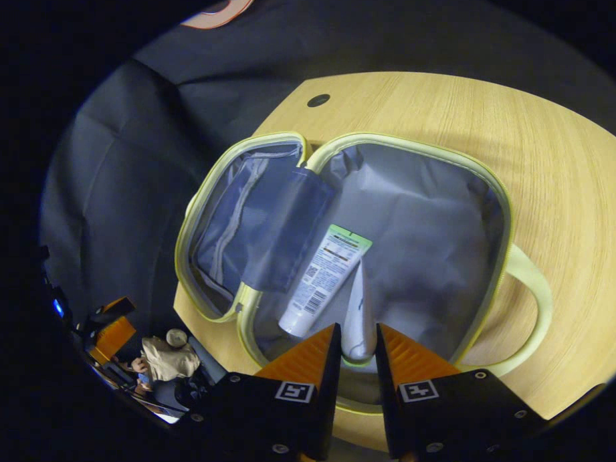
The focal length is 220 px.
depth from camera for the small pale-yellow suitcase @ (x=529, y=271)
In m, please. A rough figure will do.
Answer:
Approx. 0.10 m.
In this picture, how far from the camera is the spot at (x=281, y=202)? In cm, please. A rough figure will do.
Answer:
Approx. 24 cm.
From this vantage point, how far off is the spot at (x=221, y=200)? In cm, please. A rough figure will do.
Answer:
Approx. 37 cm.
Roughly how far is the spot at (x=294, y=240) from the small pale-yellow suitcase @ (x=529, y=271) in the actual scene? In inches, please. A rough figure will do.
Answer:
Approx. 9 in.
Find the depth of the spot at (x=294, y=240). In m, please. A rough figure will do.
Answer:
Approx. 0.24 m.
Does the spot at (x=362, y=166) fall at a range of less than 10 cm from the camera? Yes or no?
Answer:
No.
